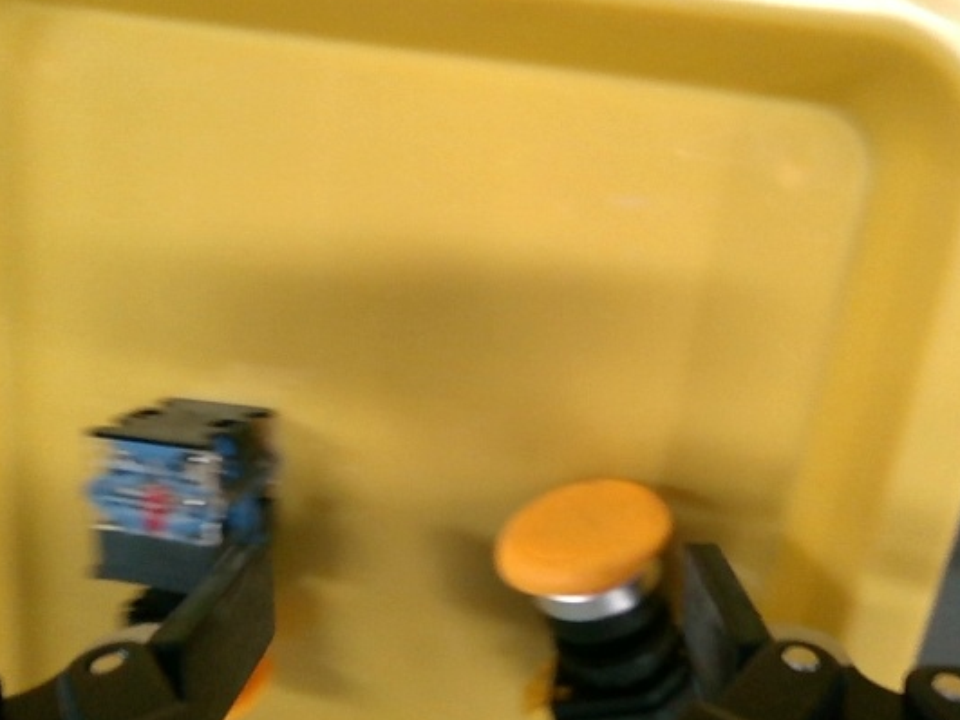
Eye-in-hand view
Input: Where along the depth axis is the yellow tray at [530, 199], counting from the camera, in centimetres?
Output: Approximately 16.3 cm
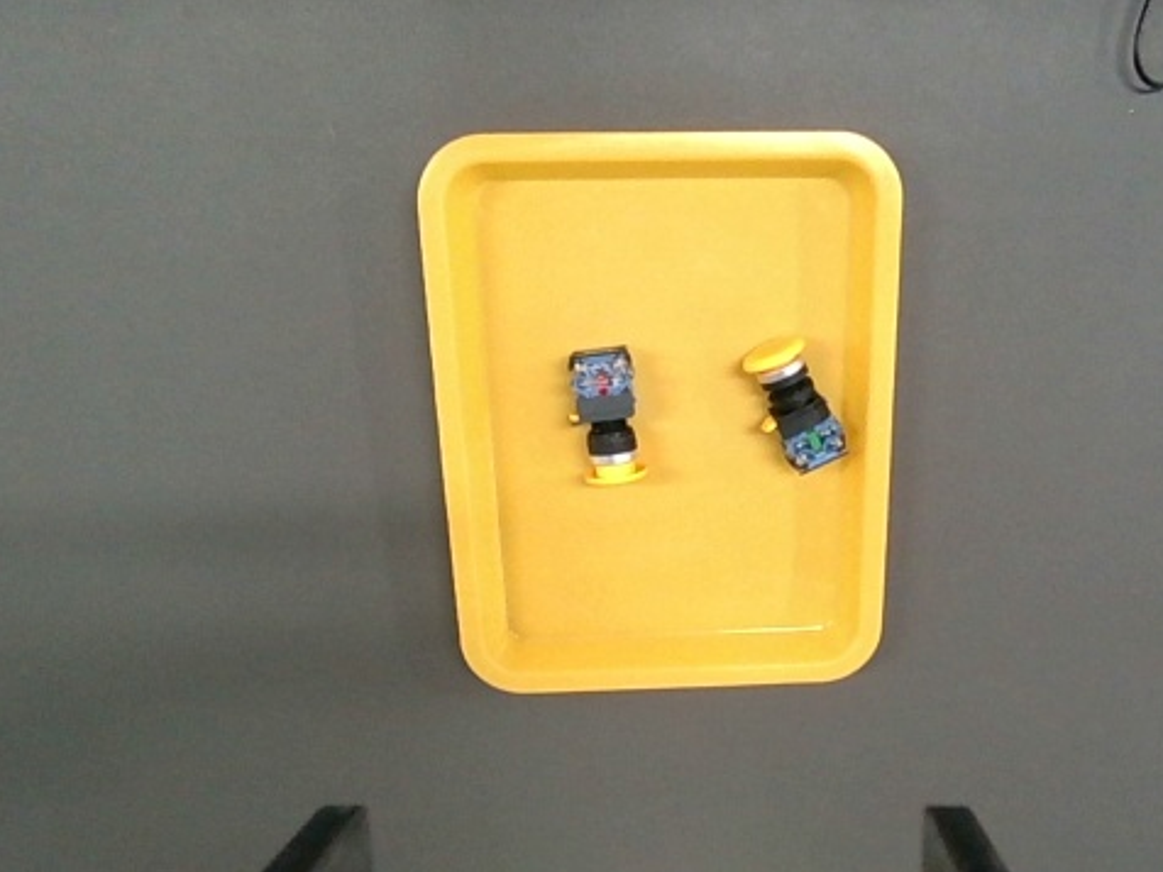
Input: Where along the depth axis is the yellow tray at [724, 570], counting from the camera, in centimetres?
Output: Approximately 61.4 cm
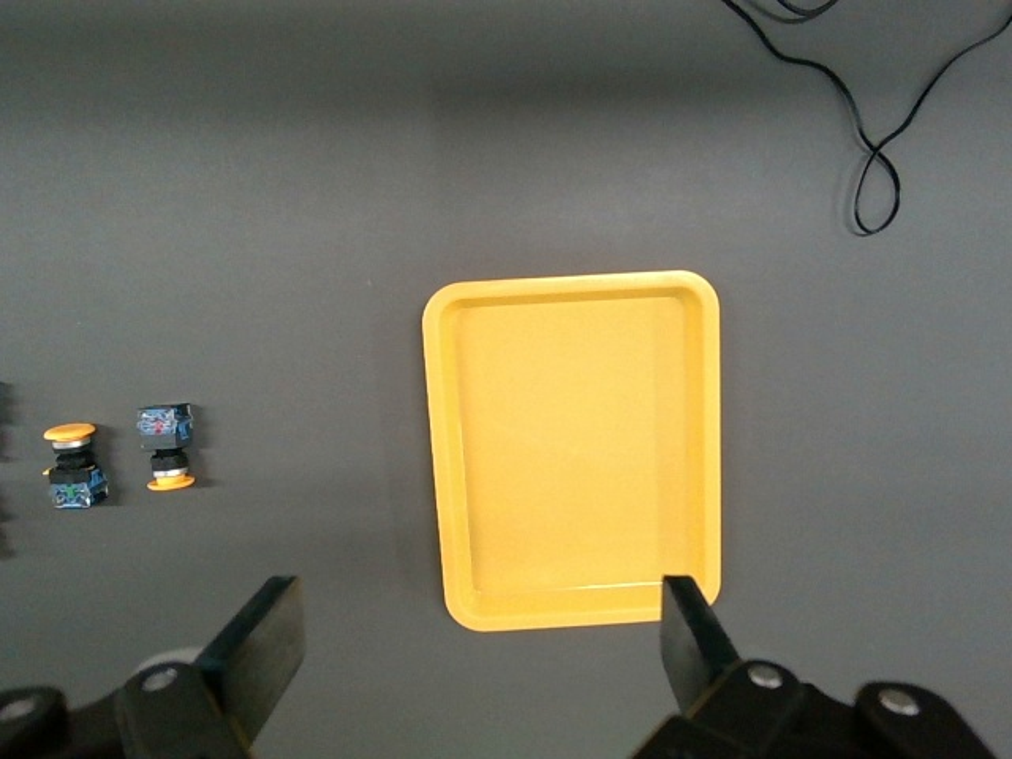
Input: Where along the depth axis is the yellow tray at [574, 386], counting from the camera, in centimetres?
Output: Approximately 58.1 cm
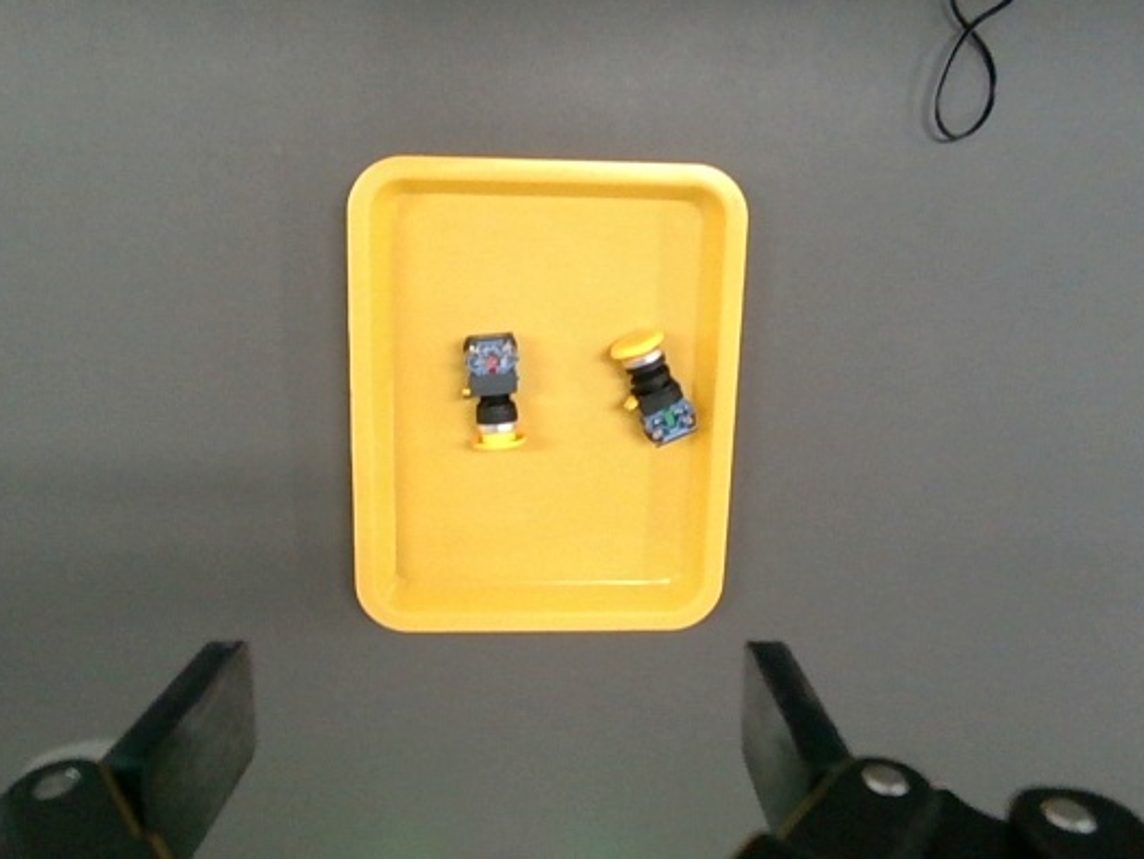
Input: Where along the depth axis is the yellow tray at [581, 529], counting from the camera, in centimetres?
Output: Approximately 62.9 cm
